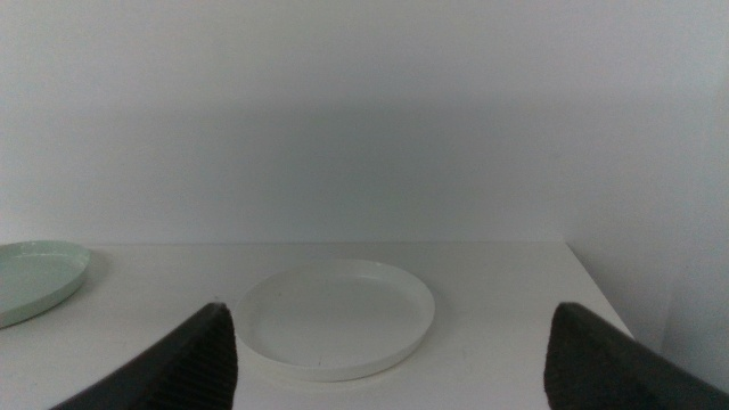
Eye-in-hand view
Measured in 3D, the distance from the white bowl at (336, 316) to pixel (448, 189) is 8.9 inches.
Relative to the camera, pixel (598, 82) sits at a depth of 22.7 inches.
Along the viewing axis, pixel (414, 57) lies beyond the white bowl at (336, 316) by 3.1 inches.
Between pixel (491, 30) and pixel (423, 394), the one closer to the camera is pixel (423, 394).
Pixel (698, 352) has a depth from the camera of 24.0 inches.
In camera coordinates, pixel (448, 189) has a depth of 24.8 inches.
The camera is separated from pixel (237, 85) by 23.6 inches.
